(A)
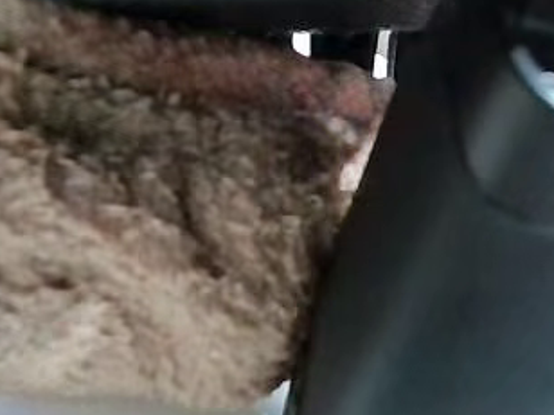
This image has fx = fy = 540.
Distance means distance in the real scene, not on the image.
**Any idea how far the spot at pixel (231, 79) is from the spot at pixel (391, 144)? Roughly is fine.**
1 inch.

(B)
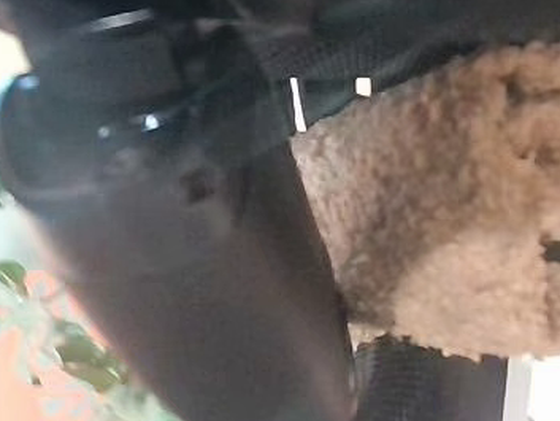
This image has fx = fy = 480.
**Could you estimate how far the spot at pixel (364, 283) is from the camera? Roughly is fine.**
4 inches.

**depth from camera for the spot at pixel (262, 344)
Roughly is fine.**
3 inches.

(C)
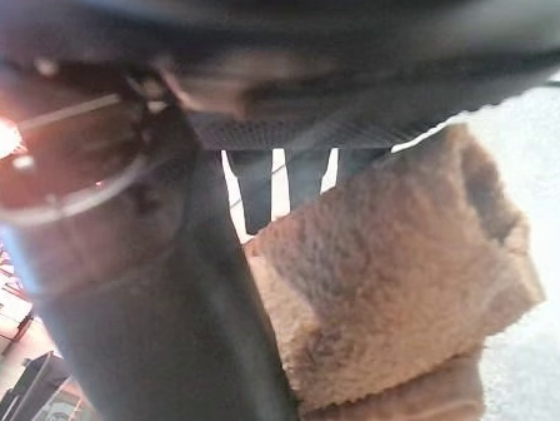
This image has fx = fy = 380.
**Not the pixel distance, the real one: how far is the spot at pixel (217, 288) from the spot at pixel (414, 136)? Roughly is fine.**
2 inches.

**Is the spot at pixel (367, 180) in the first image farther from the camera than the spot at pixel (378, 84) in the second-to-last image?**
Nope.

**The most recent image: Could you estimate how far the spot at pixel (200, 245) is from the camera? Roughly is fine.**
2 inches.

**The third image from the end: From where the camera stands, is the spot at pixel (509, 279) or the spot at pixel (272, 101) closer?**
The spot at pixel (509, 279).

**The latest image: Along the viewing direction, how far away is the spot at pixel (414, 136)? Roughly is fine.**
3 inches.

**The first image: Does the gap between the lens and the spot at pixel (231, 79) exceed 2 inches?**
Yep.

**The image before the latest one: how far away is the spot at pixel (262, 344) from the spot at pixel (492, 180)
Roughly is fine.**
2 inches.

